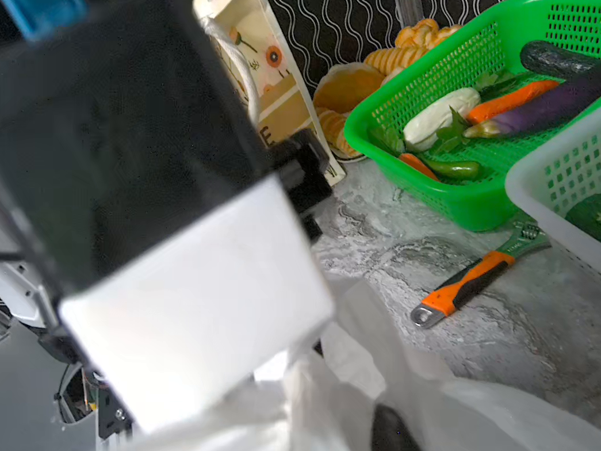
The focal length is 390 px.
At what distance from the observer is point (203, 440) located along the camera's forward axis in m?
0.084

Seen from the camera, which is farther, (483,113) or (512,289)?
(483,113)

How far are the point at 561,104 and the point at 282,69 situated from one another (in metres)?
0.358

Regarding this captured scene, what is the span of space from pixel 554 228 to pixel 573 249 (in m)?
0.022

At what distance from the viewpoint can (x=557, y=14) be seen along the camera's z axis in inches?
21.79

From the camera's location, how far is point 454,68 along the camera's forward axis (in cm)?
59.4

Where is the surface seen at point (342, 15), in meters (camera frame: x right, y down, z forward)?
(0.084, -0.403, 0.776)

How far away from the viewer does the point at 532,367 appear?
0.347 m

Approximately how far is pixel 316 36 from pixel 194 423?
31.62 inches

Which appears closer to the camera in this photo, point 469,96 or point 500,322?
point 500,322

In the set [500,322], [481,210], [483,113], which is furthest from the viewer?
[483,113]

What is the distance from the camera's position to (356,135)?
529mm

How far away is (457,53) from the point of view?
588 millimetres

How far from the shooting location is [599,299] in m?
0.361

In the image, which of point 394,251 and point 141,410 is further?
point 394,251

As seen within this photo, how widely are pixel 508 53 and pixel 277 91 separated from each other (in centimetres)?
37.9

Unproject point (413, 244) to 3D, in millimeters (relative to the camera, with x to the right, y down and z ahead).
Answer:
(139, 21, 486)

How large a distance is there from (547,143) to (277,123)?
0.331 m

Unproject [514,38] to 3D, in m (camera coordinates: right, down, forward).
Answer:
(0.332, -0.273, 0.598)

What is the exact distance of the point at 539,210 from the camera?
0.322 metres

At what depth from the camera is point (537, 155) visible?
359 millimetres

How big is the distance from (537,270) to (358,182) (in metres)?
0.276

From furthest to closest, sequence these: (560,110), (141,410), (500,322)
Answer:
(560,110)
(500,322)
(141,410)
